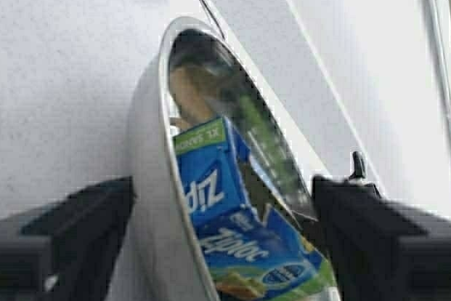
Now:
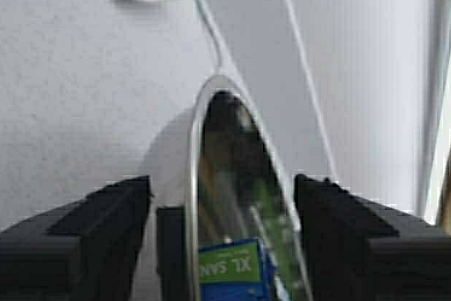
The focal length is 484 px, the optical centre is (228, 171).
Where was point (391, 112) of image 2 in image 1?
[401, 70]
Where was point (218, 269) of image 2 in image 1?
[197, 142]
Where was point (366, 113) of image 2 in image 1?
[376, 74]
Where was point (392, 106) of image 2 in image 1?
[400, 64]
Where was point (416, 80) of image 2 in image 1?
[417, 34]
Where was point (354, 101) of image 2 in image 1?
[360, 63]
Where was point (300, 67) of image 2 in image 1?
[300, 35]
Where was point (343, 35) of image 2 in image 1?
out of view
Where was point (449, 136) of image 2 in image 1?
out of view
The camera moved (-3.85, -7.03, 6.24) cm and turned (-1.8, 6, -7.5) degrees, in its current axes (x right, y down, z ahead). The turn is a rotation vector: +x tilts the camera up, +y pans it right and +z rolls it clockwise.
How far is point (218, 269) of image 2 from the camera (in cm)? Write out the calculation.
Match in image 1: (197, 142)
Lens distortion: small
With the camera's turn undone = (197, 142) rotated by (1.8, -6, 7.5) degrees = (151, 119)
Shift in y = 119 - 269 = -150 px
Pixels from centre = 119 - 171 = -52 px
Depth = (focal length · move down - pixels from centre · move ahead) / shift = (484 · (-7.03) - (-52) · 6.24) / (-150) = (-3402.52 - (-324.48)) / (-150) = -3078.04 / (-150) = 20.5 cm
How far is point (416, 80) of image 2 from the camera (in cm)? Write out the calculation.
Match in image 1: (417, 34)
Lens distortion: small
With the camera's turn undone = (417, 34) rotated by (1.8, -6, 7.5) degrees = (379, 45)
Shift in x = 379 - 416 = -37 px
Pixels from centre = 379 - 228 = 151 px
Depth = (focal length · move right - pixels from centre · move ahead) / shift = (484 · (-3.85) - 151 · 6.24) / (-37) = (-1863.4 - 942.24) / (-37) = -2805.64 / (-37) = 75.8 cm
